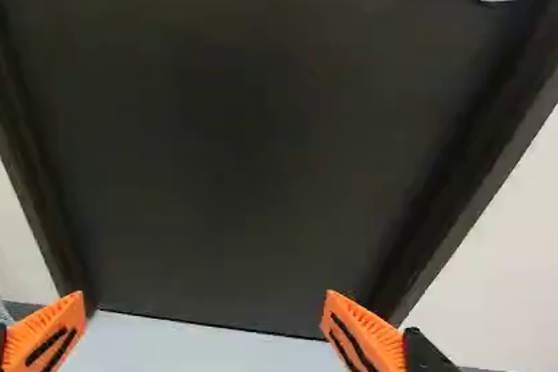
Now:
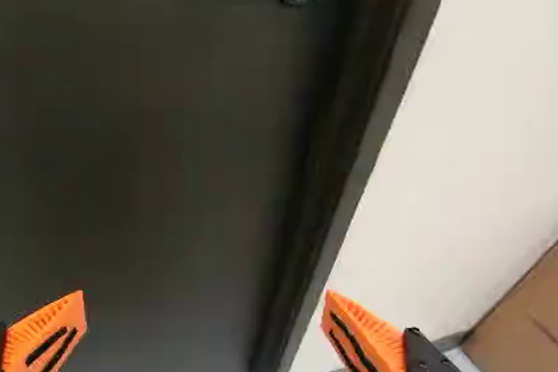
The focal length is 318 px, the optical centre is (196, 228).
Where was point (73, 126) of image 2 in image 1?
[293, 75]
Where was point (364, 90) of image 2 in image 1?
[535, 78]
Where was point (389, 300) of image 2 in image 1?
[514, 306]
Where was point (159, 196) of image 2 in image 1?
[330, 142]
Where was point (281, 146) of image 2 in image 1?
[446, 119]
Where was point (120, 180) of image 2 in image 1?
[307, 122]
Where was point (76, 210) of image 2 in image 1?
[268, 139]
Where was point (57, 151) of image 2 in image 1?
[275, 92]
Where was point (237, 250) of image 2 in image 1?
[376, 207]
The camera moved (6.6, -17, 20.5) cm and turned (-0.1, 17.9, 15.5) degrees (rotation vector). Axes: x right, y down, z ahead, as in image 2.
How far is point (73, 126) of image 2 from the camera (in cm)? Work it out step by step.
Match in image 1: (293, 75)
Lens distortion: small
Without the rotation = (293, 75) rotated by (0.1, -17.9, -15.5) degrees = (149, 71)
Parallax in x = 149 - 73 = 76 px
Pixels from centre = 149 - 196 = -47 px
Depth = (focal length × move right - pixels from centre × move ahead) / parallax = (318 × 6.6 - (-47) × 20.5) / 76 = (2098.8 - (-963.5)) / 76 = 3062.3 / 76 = 40.3 cm
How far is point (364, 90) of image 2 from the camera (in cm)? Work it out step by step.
Match in image 1: (535, 78)
Lens distortion: too large to triangulate
Depth by eye ≈ 39.5 cm
